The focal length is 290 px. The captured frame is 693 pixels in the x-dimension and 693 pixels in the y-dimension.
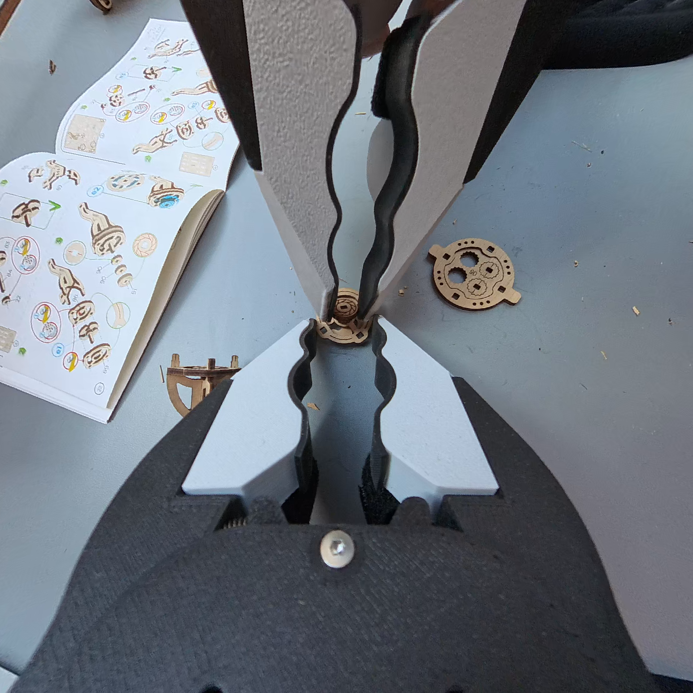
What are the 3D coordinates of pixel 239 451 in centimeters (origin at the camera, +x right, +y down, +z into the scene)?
(-2.6, 2.6, 7.1)

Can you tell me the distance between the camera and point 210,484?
6.4 cm

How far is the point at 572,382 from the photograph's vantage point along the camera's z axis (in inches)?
5.43

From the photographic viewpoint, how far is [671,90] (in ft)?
0.584

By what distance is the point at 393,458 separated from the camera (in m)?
0.069

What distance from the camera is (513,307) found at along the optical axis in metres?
0.151

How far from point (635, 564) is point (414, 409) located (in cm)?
12.3

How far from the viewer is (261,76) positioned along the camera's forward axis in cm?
6.9

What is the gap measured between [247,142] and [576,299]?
16.3cm

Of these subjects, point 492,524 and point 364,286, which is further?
point 364,286

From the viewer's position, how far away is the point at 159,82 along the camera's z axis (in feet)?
0.719

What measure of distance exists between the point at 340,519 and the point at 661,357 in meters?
0.168

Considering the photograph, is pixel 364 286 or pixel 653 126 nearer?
pixel 364 286

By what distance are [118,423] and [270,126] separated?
16.0 centimetres

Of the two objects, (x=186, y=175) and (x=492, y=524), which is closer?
(x=492, y=524)

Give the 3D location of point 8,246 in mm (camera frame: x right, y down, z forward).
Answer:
(-204, -60, 176)

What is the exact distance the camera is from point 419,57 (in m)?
0.072
